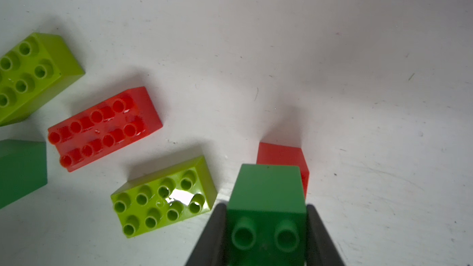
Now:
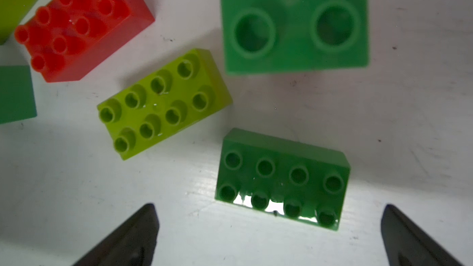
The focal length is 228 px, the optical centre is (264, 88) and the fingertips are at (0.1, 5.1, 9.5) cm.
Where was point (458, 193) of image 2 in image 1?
out of view
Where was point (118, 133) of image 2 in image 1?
[125, 219]
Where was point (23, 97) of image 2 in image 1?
[38, 171]
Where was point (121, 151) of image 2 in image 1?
[128, 234]
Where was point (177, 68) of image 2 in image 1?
[181, 182]
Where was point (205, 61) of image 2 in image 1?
[201, 172]
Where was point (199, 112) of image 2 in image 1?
[193, 213]
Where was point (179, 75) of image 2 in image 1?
[181, 188]
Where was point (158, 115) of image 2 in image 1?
[160, 210]
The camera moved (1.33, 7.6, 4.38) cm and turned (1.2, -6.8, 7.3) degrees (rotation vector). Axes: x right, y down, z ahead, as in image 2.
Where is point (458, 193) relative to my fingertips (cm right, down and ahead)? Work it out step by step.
Same point in image 1: out of view, so can't triangulate
Depth ≈ 12.2 cm
Right of the camera ≈ 10.4 cm
Down from the camera ≈ 5.3 cm
Offset = (right, down, depth) − fingertips = (10.4, 5.3, 12.2) − (0.1, 5.1, 9.5) = (10.3, 0.2, 2.7) cm
Would closing now pinch that exact spot? no
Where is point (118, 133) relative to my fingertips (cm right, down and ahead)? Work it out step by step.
Same point in image 1: (125, 219)
Lens distortion: small, but non-square pixels can throw off triangulation
Depth ≈ 12.2 cm
Right of the camera = (x − centre x) × depth / focal length = (118 − 264) × 12.2 / 228 = -7.8 cm
Down from the camera = (y − centre y) × depth / focal length = (133 − 88) × 12.2 / 228 = 2.4 cm
Offset = (right, down, depth) − fingertips = (-7.8, 2.4, 12.2) − (0.1, 5.1, 9.5) = (-7.9, -2.7, 2.7) cm
Would closing now pinch that exact spot? no
